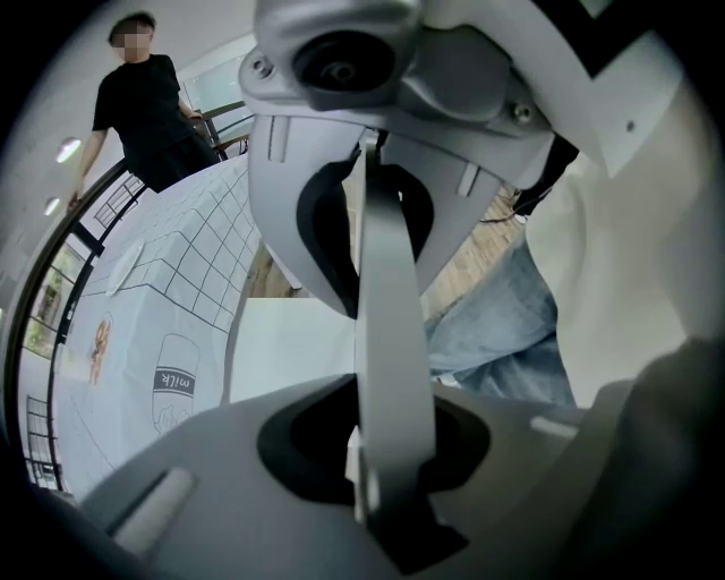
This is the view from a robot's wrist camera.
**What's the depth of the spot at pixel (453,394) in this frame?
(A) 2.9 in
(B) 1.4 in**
A

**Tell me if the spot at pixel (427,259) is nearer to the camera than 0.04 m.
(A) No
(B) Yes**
A

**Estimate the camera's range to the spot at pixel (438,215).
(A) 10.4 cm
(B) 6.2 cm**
B

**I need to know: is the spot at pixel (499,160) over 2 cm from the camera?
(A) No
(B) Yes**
B

